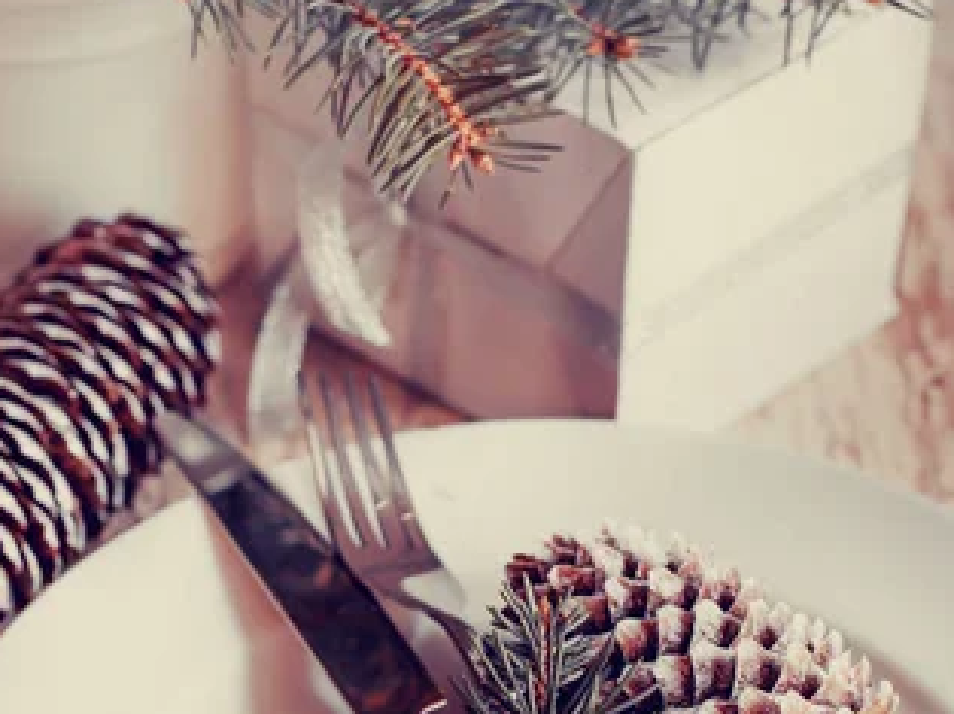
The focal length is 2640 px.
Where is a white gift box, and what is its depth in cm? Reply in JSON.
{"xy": [645, 232], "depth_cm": 58.6}
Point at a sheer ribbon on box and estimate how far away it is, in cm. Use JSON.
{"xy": [323, 287], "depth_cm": 62.6}
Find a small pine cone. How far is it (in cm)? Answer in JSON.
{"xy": [13, 448], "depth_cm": 58.2}
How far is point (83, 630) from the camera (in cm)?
55.4
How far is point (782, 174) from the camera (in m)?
0.611
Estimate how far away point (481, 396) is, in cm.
65.3
